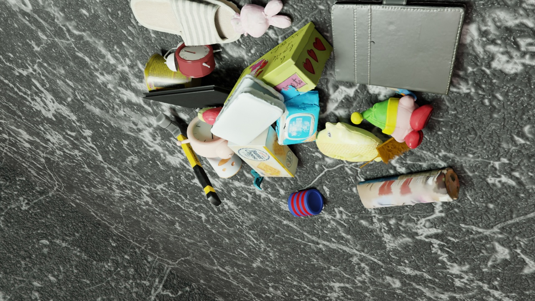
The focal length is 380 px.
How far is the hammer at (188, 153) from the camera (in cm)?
105.8
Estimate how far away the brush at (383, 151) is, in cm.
81.7
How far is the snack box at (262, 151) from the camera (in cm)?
98.0
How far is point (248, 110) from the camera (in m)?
0.74
